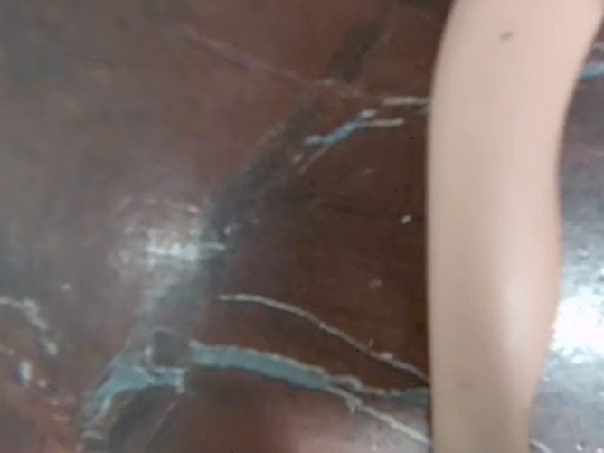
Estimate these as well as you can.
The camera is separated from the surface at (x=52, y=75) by 0.085 metres.
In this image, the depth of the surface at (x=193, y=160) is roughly 0.088 metres.
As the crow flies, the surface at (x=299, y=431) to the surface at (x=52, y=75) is 0.063 metres.
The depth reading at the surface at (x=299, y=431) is 0.105 metres.
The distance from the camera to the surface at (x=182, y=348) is 0.101 metres.
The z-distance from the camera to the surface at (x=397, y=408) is 0.102 metres.
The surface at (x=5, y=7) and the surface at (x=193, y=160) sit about 0.028 metres from each other.
